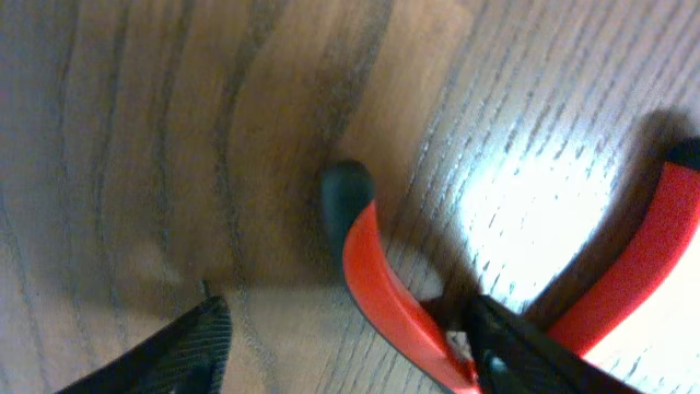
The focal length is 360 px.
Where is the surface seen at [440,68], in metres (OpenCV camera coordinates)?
(0.020, -0.027, 0.075)

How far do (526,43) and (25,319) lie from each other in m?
0.148

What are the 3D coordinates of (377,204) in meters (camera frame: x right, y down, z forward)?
(0.007, 0.002, 0.085)

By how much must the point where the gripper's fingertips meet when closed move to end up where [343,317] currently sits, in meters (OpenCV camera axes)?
(-0.001, -0.001, 0.003)

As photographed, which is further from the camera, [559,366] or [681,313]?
[681,313]

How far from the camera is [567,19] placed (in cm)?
7.1

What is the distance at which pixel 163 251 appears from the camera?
0.092 meters

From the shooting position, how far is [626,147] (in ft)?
0.260

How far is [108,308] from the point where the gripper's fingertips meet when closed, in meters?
0.067

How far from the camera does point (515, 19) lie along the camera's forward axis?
0.233 ft

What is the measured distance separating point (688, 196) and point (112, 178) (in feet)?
0.431

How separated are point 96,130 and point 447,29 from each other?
0.081m

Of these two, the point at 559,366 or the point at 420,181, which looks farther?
the point at 420,181

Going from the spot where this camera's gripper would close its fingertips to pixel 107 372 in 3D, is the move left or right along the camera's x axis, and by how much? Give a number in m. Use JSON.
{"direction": "left", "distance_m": 0.039}

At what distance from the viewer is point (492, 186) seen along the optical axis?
3.28 inches

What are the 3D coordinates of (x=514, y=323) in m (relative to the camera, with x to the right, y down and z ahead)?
(0.037, 0.029, 0.079)

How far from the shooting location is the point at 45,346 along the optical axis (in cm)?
10.4

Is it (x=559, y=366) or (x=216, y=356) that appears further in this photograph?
(x=216, y=356)

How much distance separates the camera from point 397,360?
10.2 cm

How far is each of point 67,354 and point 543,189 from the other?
0.140 meters

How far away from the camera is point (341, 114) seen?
0.079m

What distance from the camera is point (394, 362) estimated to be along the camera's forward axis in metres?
0.103

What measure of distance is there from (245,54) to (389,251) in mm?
57
